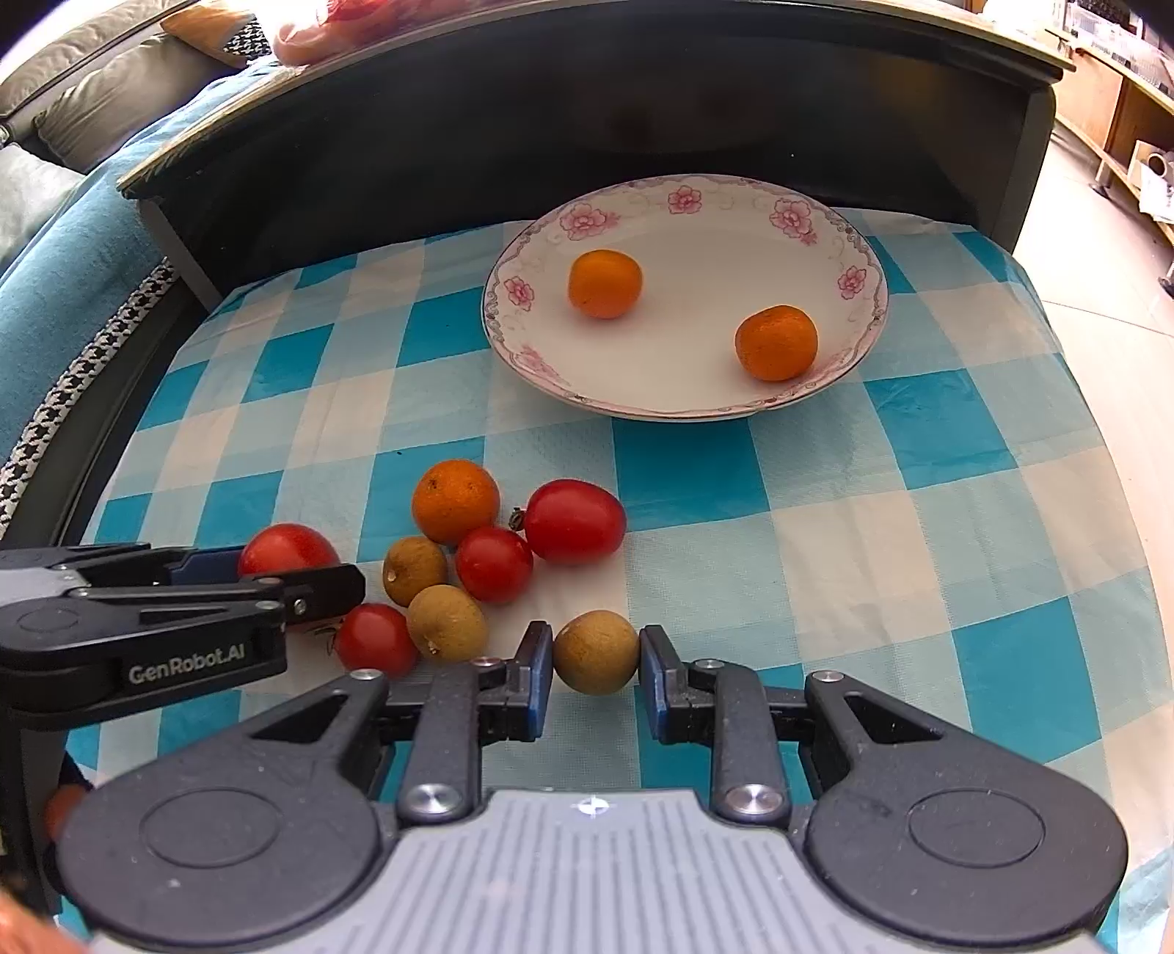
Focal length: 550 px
(1) As the image shows it, is the orange at (456,502) left or right of the plate at (863,294)?
Solution: Left.
(2) Is the plate at (863,294) sitting left or right of the longan in the photo?
Solution: Right.
(3) vertically in the picture, does the orange at (456,502) go down or up to reach the plate at (863,294)?
Solution: Up.
